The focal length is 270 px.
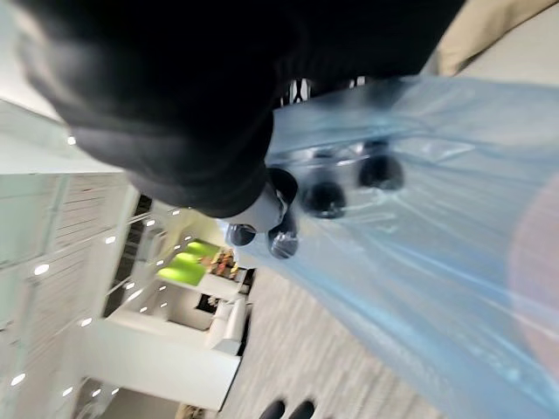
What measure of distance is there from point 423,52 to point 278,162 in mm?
64

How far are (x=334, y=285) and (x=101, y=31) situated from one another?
0.158 meters

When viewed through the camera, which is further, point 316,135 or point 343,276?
point 343,276

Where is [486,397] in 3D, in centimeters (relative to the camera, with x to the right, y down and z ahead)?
(12.6, 10.1, 15.8)

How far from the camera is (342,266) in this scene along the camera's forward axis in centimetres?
16.7

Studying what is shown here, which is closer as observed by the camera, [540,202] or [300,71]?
[300,71]

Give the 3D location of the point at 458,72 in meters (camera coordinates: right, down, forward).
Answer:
(0.481, -0.381, 0.699)

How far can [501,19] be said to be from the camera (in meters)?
0.546

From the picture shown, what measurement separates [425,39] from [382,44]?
1.2 centimetres

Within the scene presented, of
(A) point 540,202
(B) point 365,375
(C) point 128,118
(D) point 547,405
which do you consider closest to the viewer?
(C) point 128,118

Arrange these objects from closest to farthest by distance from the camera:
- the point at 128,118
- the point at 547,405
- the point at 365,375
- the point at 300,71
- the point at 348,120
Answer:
1. the point at 128,118
2. the point at 300,71
3. the point at 348,120
4. the point at 547,405
5. the point at 365,375

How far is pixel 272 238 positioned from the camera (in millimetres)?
118

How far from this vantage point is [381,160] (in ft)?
0.342

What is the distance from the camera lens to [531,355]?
149 millimetres

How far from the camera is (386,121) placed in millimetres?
99

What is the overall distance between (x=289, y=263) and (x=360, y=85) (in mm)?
79

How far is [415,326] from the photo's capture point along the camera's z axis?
0.595 ft

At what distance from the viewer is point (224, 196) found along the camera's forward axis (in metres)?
0.074

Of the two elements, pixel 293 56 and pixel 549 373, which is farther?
pixel 549 373

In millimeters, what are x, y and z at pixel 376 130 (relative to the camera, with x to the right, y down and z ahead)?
(39, -34, 101)

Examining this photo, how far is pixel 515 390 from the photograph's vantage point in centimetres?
14.9

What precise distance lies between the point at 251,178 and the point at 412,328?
0.167 m

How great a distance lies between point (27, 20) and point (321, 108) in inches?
3.08
